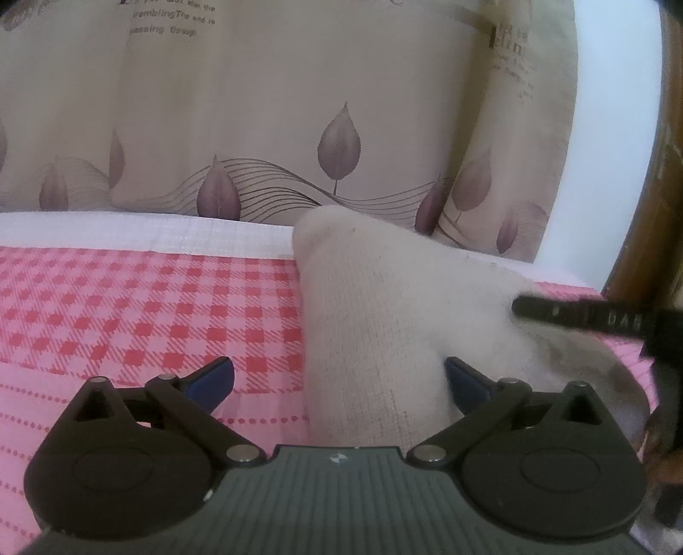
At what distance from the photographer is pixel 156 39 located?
21.2 centimetres

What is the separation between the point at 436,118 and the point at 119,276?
388 mm

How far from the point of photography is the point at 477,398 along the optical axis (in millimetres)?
102

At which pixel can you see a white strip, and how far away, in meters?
(128, 231), 0.280 meters

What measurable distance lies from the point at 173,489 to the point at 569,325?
189 mm

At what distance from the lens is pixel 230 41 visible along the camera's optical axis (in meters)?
0.252

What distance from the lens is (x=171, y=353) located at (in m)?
0.173

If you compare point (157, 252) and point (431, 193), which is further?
point (431, 193)

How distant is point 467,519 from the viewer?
4.0cm

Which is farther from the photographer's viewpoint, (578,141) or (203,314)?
(578,141)

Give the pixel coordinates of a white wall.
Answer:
(611, 128)

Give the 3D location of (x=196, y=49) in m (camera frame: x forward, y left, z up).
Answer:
(0.242, 0.147, 0.245)

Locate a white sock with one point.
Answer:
(384, 299)

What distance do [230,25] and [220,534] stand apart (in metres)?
0.388

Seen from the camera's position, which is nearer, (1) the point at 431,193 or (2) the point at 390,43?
(2) the point at 390,43

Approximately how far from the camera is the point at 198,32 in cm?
23.0

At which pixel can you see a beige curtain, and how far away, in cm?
(299, 107), 31.6 cm

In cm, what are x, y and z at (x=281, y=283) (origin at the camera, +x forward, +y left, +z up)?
(26.9, 4.7, 0.1)

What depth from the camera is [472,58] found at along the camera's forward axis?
305mm

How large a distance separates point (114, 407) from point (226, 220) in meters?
0.307

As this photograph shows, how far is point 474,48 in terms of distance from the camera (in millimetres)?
296
